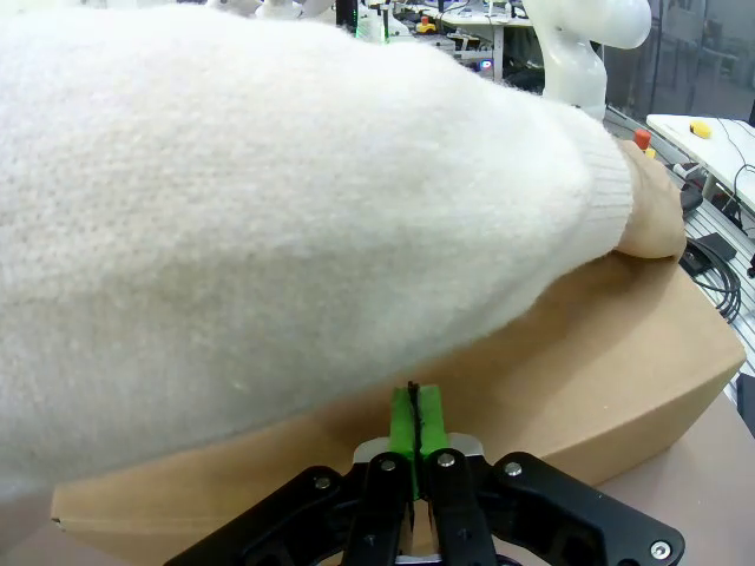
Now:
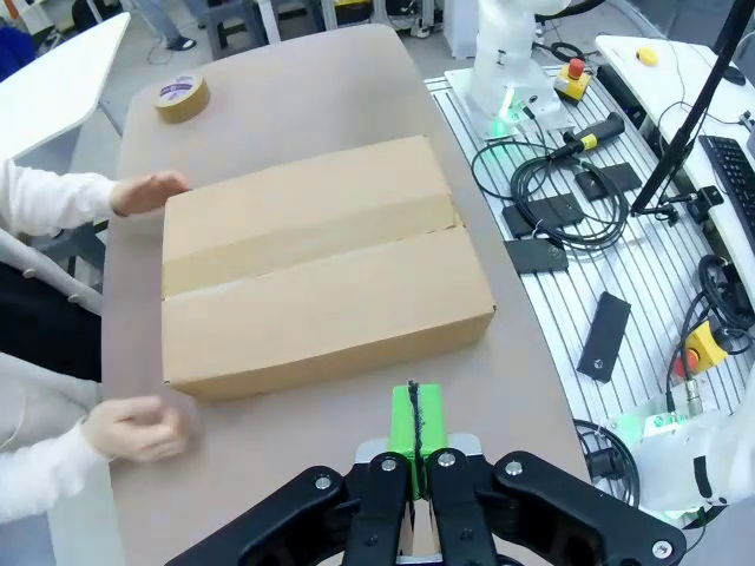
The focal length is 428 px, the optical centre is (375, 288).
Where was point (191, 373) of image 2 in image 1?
[105, 510]
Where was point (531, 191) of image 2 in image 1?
hidden
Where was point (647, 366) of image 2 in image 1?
out of view
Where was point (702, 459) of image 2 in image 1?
out of view
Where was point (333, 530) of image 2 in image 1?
on the gripper
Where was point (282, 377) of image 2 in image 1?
hidden
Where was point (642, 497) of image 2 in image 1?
out of view
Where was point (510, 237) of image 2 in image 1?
hidden
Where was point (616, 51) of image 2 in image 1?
[670, 126]
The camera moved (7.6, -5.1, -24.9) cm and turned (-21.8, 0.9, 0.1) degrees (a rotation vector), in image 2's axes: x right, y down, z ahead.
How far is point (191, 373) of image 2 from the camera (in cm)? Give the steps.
Same point in image 1: (105, 510)
Lens distortion: too large to triangulate
Depth by eye ≈ 40.4 cm
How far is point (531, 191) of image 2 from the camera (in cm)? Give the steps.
Same point in image 1: hidden, so can't triangulate
Depth by eye ≈ 76.5 cm
